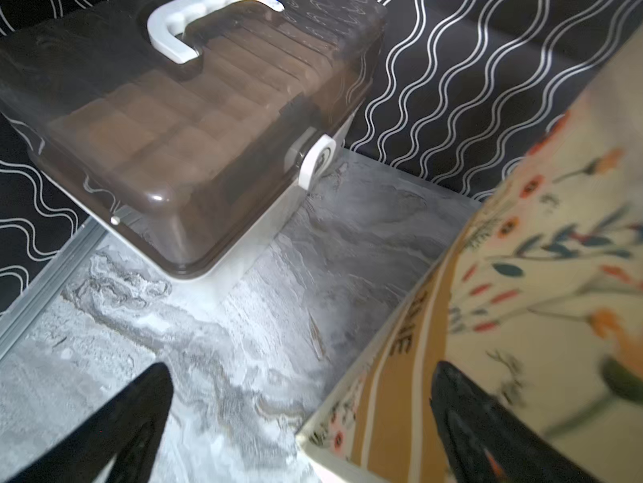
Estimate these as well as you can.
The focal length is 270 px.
Input: Work out how far point (164, 132) is from the camera's viewpoint. Tell me briefly.
Output: Roughly 0.158 m from the viewpoint.
Input: Which has more distance from the camera: point (320, 148) or point (592, 327)? Tell me briefly.
Output: point (320, 148)
Input: nearer the camera? point (281, 176) or point (152, 417)
Tell me briefly.
Output: Going with point (152, 417).
